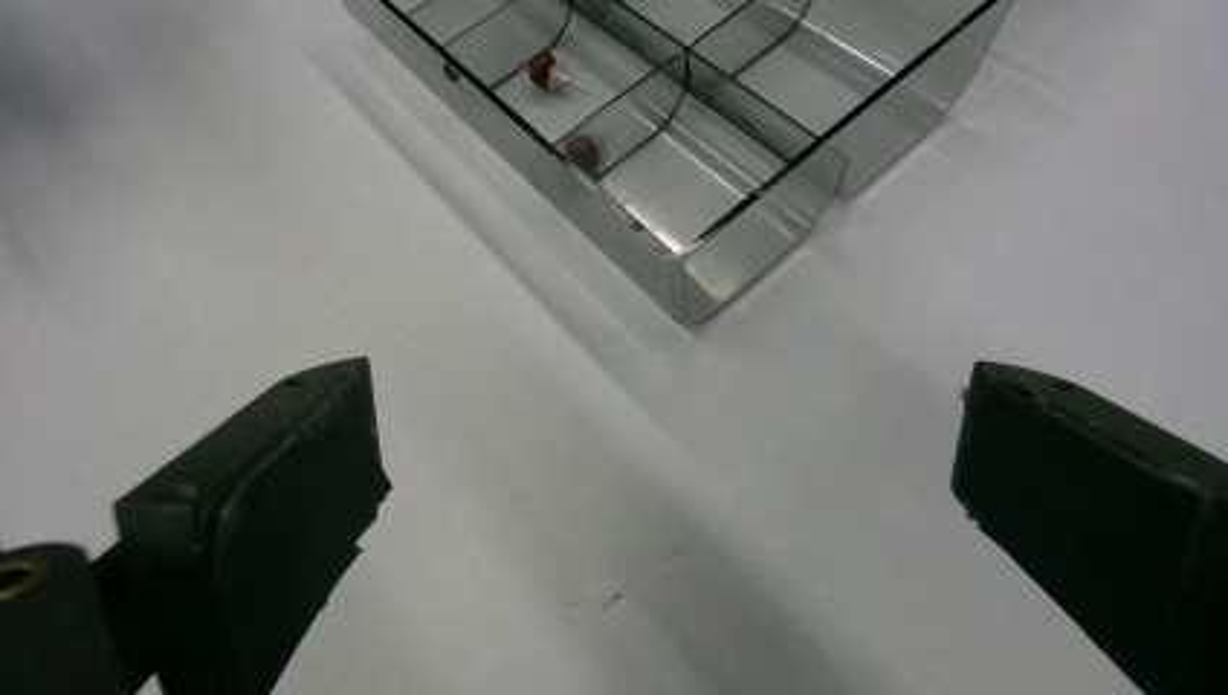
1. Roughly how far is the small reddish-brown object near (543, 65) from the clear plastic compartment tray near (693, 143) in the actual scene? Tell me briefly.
Estimated: 5.9cm.
